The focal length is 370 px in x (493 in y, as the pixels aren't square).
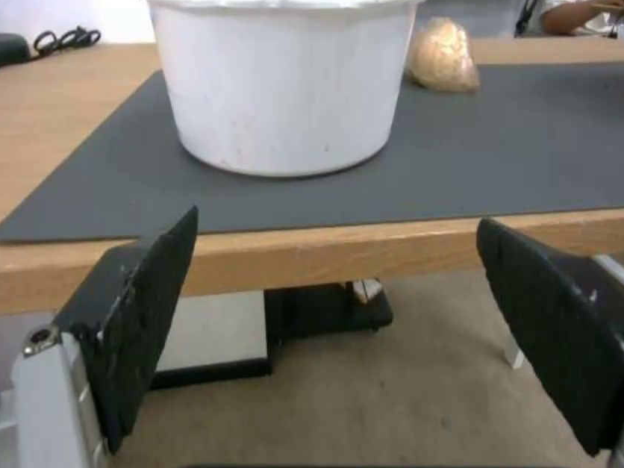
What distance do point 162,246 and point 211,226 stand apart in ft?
0.43

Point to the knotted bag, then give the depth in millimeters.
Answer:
(442, 56), 446 millimeters

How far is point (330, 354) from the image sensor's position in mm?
1238

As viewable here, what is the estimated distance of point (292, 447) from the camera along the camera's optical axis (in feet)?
3.29

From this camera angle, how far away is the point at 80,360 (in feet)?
0.24

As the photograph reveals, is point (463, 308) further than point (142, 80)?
Yes

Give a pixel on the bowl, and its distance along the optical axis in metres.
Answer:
(282, 72), 0.238 metres

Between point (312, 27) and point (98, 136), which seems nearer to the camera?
point (312, 27)

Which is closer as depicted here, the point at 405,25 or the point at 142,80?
the point at 405,25

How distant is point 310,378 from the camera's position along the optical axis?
1166mm

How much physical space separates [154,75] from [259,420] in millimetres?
795

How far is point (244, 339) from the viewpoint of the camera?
1.13m

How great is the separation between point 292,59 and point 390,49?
0.257 ft

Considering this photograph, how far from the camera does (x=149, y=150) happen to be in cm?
31.8

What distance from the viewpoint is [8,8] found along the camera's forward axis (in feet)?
2.32

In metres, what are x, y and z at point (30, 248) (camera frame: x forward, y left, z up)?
(0.218, 0.172, -0.007)

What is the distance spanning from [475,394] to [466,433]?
0.418 feet

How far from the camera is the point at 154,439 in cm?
101.6

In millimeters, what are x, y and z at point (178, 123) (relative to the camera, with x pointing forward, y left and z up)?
(295, 109, 68)
